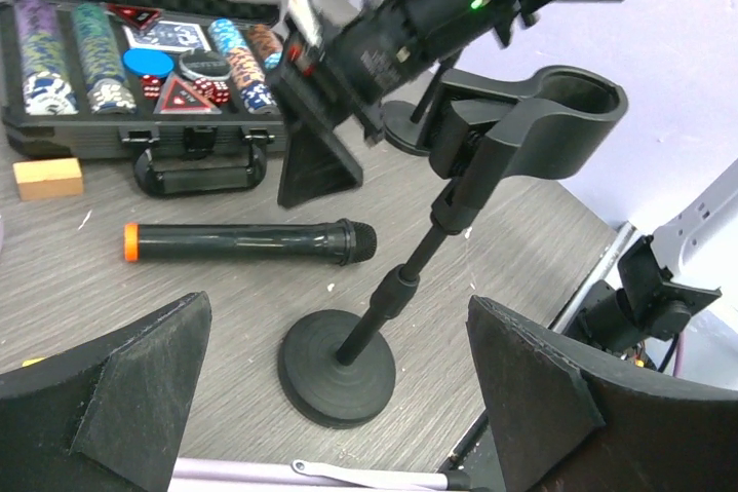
(1) To reach the small tan block at [46, 178], does the black microphone need to go left or right, judging by the image?
Solution: left
(2) I'm trying to figure out the layout here. Is the black stand at [337, 366] on the left or the right of the small tan block at [46, 178] in the photo?
Solution: right
(3) Ignoring horizontal offset, is the black stand at [337, 366] down or up from the black microphone in the frame?
Solution: down
